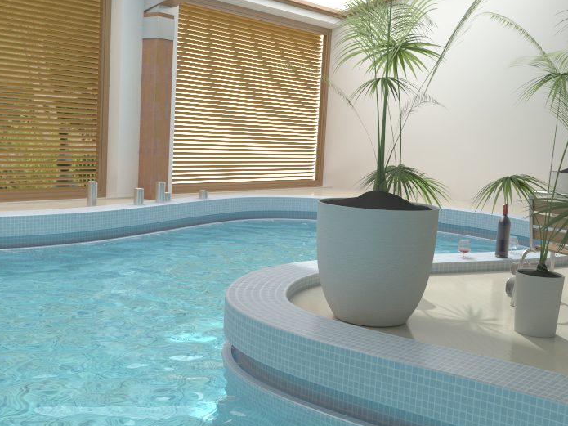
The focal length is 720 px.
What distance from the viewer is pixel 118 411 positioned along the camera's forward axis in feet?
10.5

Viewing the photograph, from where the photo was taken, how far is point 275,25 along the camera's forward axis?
12.9m

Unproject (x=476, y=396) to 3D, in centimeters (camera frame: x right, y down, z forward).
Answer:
(75, 72, 290)

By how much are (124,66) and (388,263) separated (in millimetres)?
6866

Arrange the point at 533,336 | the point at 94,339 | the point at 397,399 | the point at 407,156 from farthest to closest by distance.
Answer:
1. the point at 407,156
2. the point at 94,339
3. the point at 533,336
4. the point at 397,399

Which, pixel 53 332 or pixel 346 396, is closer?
pixel 346 396

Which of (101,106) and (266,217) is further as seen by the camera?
(266,217)

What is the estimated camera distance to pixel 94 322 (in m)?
4.58

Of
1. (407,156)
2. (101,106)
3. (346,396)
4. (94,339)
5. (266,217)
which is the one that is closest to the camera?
(346,396)

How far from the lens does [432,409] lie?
301 centimetres

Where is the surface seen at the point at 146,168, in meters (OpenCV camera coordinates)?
(-1.90, -0.62, 9.95)

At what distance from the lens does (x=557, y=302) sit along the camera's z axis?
3908 millimetres

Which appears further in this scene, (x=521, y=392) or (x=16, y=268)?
(x=16, y=268)

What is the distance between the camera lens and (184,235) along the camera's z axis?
8.51 metres

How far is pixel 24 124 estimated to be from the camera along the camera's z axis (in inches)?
357

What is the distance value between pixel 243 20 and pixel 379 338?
31.7 feet

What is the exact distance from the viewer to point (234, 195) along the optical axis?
10.5 metres

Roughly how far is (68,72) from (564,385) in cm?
808

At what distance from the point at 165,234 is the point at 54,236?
153cm

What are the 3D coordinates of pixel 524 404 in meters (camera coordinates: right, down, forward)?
(0.90, 0.72, 2.79)

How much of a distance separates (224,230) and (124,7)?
3.29 m

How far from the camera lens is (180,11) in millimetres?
10997

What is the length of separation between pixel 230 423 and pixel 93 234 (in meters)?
5.02
